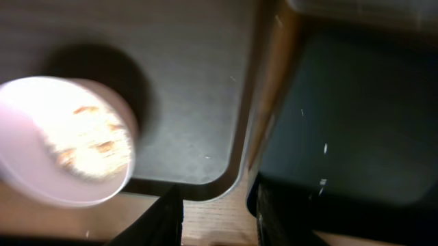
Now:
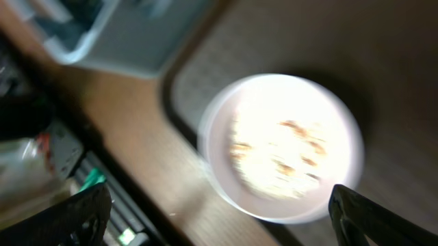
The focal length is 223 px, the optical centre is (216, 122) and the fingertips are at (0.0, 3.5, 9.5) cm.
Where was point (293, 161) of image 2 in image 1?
[107, 135]
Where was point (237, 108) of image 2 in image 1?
[36, 125]
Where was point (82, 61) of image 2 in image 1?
out of view
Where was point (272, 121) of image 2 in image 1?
[68, 115]
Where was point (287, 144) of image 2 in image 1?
[93, 125]
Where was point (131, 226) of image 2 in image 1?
out of view
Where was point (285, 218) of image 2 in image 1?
[125, 179]
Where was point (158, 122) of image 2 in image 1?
out of view
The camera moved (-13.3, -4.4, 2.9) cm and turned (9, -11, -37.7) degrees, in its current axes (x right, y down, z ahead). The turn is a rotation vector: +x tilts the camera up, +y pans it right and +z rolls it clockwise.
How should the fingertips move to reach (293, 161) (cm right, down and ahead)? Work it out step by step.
Same point in image 1: (107, 135)
Lens distortion: small
With the camera's turn undone = (107, 135) rotated by (-9, 11, 37.7) degrees = (156, 114)
Parallax in x = 156 - 293 = -137 px
Pixels from centre = 156 - 216 = -60 px
Depth = (focal length * move right - pixels from centre * move ahead) / parallax = (223 * (-13.3) - (-60) * 2.9) / (-137) = (-2965.9 - (-174)) / (-137) = -2791.9 / (-137) = 20.4 cm
Right of the camera = (x - centre x) * depth / focal length = (293 - 216) * 20.4 / 223 = 7.0 cm
Down from the camera = (y - centre y) * depth / focal length = (161 - 122) * 20.4 / 223 = 3.6 cm
Offset = (right, down, depth) - fingertips = (7.0, 3.6, 20.4) - (0.0, 3.5, 9.5) = (7.0, 0.1, 10.9) cm
Is that point where the fingertips would close? no
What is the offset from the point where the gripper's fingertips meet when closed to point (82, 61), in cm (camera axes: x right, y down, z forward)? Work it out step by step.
Same point in image 1: out of view, so can't triangulate
Depth by eye ~ 17.7 cm
Right of the camera ~ -10.8 cm
Down from the camera ~ -4.8 cm
Offset = (right, down, depth) - fingertips = (-10.8, -4.8, 17.7) - (0.0, 3.5, 9.5) = (-10.8, -8.3, 8.2) cm
Is that point where the fingertips would close? no
